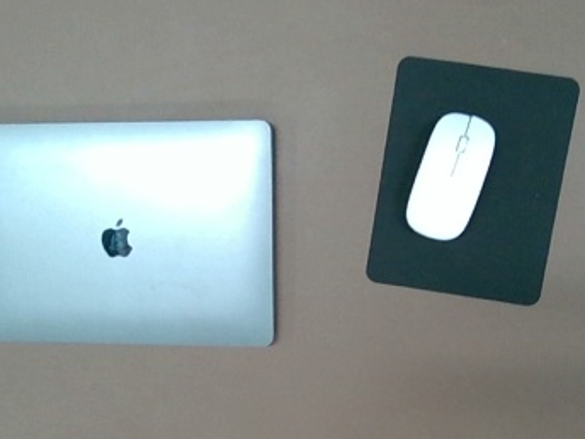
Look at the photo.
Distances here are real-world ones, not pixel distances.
What is the Euclidean distance between pixel (232, 65) and pixel (114, 70)?
11 cm
distance camera pixel (232, 65)
63 cm
Give me the depth of pixel (473, 205).
59 cm
how far away is pixel (230, 239) from the camera in this shot
63 cm
